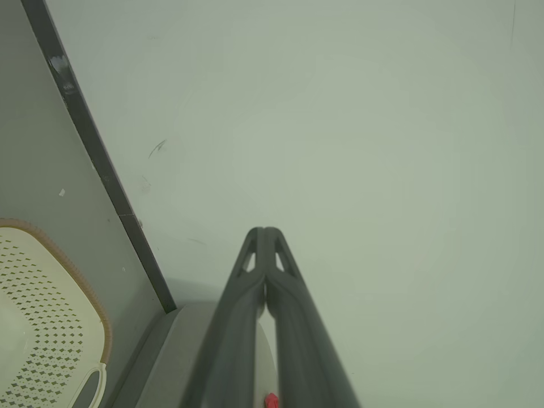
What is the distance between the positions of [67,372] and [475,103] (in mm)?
799

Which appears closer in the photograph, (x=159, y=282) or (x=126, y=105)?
(x=126, y=105)

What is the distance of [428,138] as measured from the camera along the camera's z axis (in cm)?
50.4

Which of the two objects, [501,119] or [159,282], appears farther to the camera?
[159,282]

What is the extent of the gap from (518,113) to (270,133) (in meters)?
0.443

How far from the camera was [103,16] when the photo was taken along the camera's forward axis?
0.474 metres

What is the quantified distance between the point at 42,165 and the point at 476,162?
821mm

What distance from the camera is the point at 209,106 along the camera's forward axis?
535mm

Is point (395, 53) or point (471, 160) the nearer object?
point (395, 53)

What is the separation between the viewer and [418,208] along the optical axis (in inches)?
22.54

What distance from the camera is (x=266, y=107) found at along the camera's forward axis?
1.713 ft

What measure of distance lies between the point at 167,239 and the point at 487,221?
739mm

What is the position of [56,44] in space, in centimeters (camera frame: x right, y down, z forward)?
(-42.4, -31.5, 50.3)

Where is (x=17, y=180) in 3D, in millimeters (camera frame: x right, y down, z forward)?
(-439, -40, 448)

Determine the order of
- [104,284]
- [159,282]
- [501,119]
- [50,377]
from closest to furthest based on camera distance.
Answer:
1. [50,377]
2. [501,119]
3. [104,284]
4. [159,282]

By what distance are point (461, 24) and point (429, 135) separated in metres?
0.181

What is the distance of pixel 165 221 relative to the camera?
2.256ft

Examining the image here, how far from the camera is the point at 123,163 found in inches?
24.46

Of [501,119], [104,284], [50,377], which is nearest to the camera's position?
[50,377]

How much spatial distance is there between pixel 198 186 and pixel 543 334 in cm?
96.4

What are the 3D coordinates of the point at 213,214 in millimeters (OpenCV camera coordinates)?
(-137, 26, 658)

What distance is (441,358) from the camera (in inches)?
31.00

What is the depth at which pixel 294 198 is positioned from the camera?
2.000 ft
